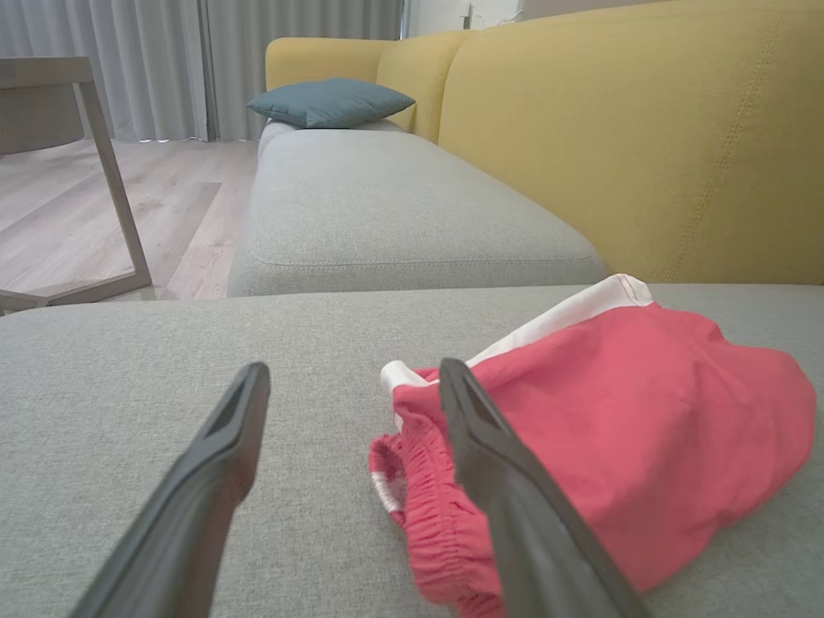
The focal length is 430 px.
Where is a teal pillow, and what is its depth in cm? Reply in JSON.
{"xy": [341, 102], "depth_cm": 151.9}
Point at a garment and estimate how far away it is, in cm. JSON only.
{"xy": [659, 413], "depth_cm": 19.2}
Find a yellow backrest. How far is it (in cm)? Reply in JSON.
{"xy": [694, 122], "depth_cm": 53.0}
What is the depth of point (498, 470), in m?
0.076
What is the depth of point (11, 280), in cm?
123.7
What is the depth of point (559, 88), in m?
0.806
